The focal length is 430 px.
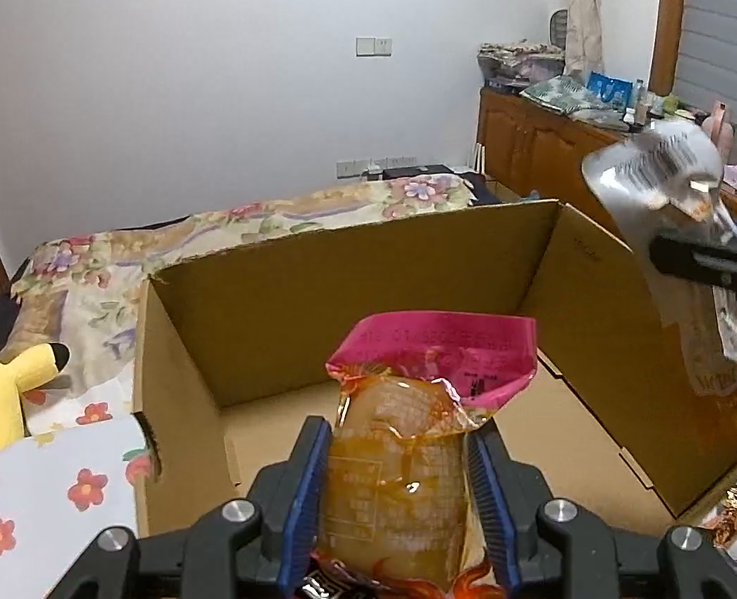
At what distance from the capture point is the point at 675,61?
1.287 metres

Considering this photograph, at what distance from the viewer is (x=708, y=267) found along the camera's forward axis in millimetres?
131

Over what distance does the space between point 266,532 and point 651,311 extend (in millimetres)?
271

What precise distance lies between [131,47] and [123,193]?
2.181ft

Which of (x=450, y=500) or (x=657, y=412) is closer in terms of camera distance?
(x=450, y=500)

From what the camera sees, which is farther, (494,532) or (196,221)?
(196,221)

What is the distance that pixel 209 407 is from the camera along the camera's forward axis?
0.272m

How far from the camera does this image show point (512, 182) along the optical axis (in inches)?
76.92

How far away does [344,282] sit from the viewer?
0.285m

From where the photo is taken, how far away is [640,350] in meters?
0.253

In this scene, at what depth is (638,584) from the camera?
5.5 cm

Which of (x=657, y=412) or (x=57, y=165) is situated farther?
(x=57, y=165)

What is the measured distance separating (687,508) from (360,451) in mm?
264

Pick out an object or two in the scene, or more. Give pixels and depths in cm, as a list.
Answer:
- floral sheet [55, 504]: 22.4 cm
- open cardboard box [280, 287]: 26.9 cm
- silver pouch [679, 182]: 14.0 cm
- pink snack packet [399, 483]: 9.1 cm

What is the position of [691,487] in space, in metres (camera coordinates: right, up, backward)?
(0.213, -0.125, -0.207)

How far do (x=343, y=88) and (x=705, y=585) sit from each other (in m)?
2.037

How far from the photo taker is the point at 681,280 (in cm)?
15.2

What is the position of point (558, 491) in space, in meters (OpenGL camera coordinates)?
(0.125, -0.127, -0.246)
